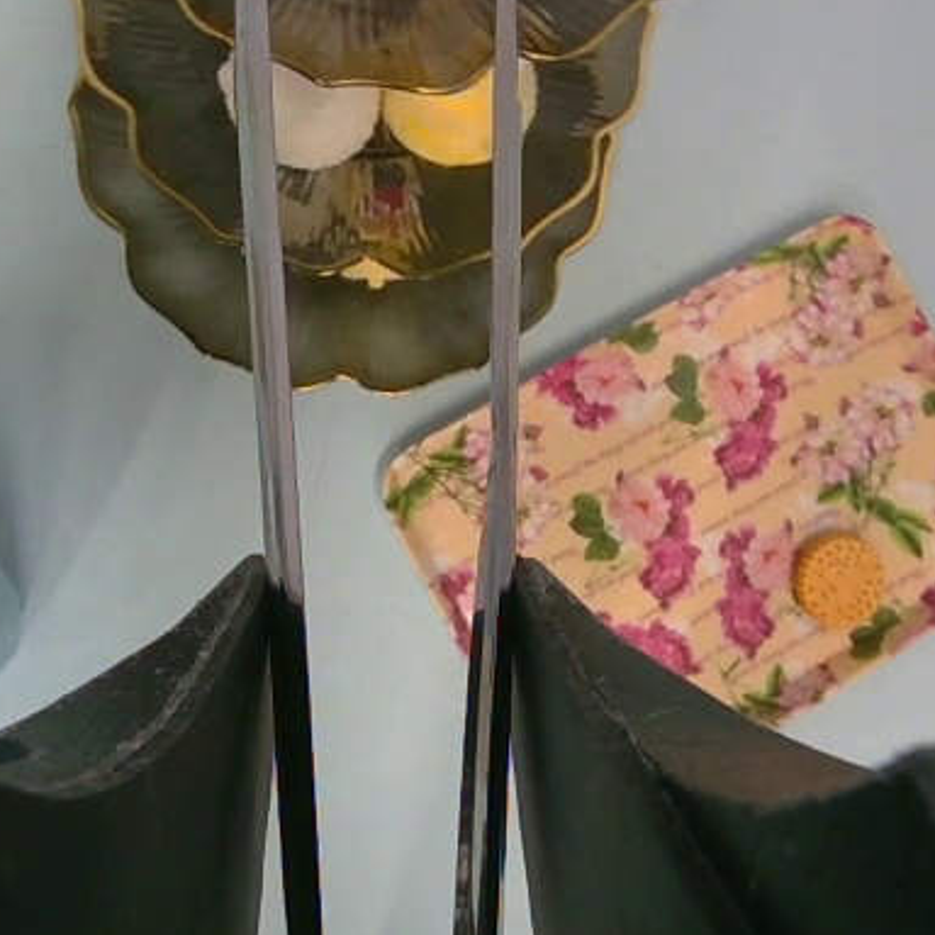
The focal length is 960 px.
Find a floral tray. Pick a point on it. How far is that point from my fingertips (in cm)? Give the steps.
Where the fingertips would meet: at (392, 574), depth ≈ 14.9 cm
Floral tray: at (782, 410), depth ≈ 49.2 cm
Ahead = object depth - fingertip depth = 49.2 - 14.9 = 34.3 cm
Right of the fingertips ≈ 19.9 cm
Down from the fingertips ≈ -4.6 cm
Total distance = √(ahead² + right² + down²) = √(34.3² + 19.9² + (-4.6)²) = 39.9 cm
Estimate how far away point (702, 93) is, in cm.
49.3
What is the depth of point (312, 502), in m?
0.467
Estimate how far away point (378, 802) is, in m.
0.468
